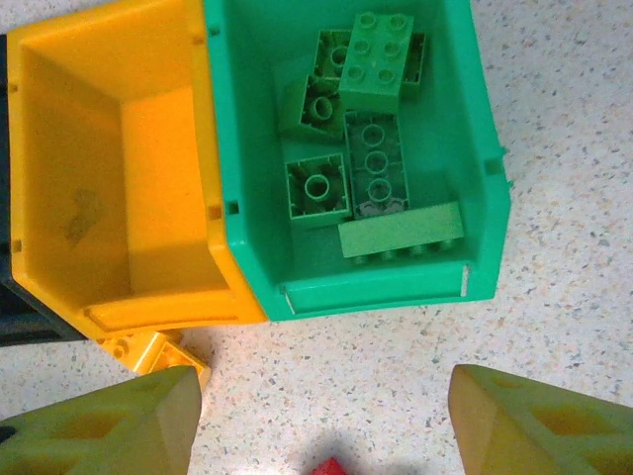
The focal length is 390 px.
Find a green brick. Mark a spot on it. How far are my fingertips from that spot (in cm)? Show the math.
Where the fingertips would meet: pixel (323, 385), depth: about 9.3 cm
Green brick: pixel (418, 228), depth: about 20.1 cm
Forward = object depth - fingertip depth = 20.1 - 9.3 = 10.8 cm
Right of the fingertips: about 5.1 cm
Down from the fingertips: about -4.2 cm
Straight-line distance = sqrt(forward^2 + right^2 + down^2) = sqrt(10.8^2 + 5.1^2 + (-4.2)^2) = 12.7 cm
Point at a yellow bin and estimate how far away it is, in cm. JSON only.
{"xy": [120, 246], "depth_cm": 26.7}
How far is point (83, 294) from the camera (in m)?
0.231
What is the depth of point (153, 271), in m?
0.269
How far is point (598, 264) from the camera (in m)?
0.213
